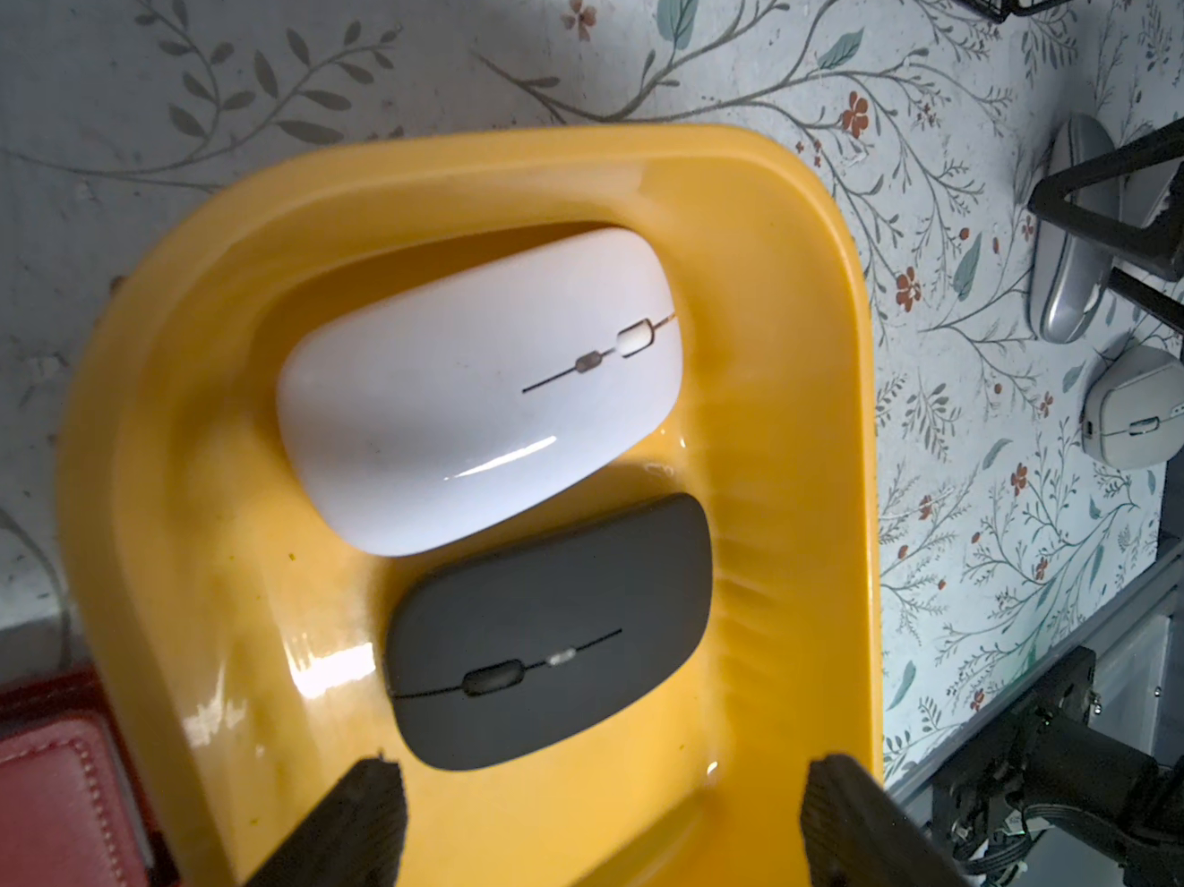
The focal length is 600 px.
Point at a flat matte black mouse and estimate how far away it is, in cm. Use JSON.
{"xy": [546, 629], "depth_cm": 15.7}
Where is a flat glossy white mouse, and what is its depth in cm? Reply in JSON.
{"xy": [472, 394], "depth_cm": 13.7}
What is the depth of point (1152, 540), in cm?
49.1
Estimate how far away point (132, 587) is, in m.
0.079
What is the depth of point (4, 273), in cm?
11.3
